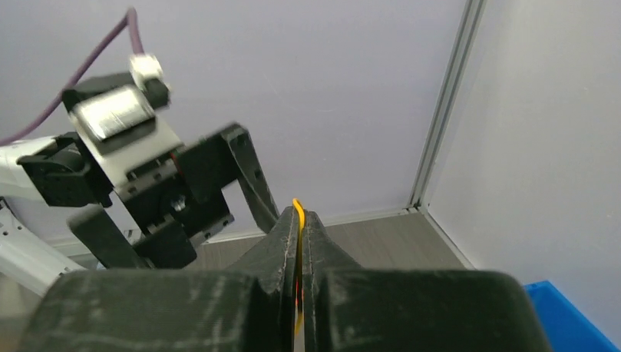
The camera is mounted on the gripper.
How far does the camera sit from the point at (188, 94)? In this image, the depth of the point at (188, 94) is roughly 675 mm.
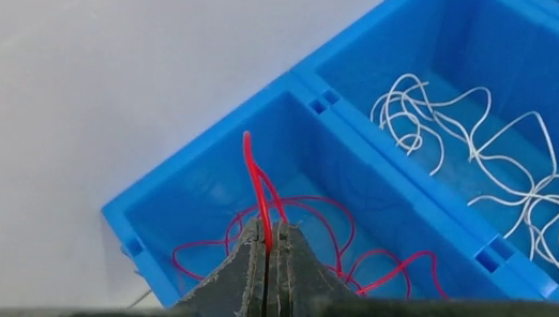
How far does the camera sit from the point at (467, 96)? In this image, the depth of the point at (467, 96) is roughly 402 mm.
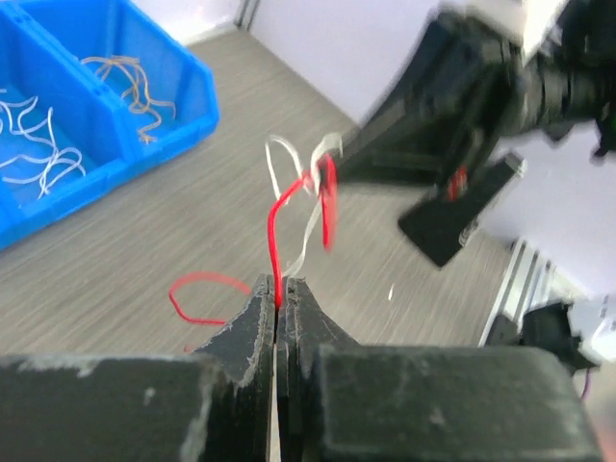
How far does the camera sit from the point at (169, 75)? In this image, the depth of the point at (169, 75) is roughly 589 mm.
